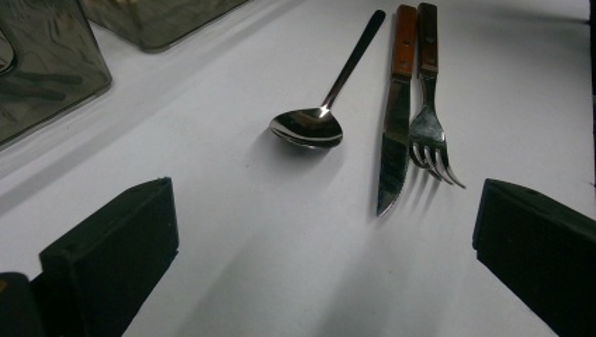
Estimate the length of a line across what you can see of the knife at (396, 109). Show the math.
Actual size ≈ 1.4 cm
Endpoints: (386, 109), (410, 111)
Size in the image = √((410 − 386)² + (111 − 109)²) = 24 px
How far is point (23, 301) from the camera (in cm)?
4.4
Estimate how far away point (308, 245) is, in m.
0.132
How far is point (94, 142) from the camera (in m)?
0.149
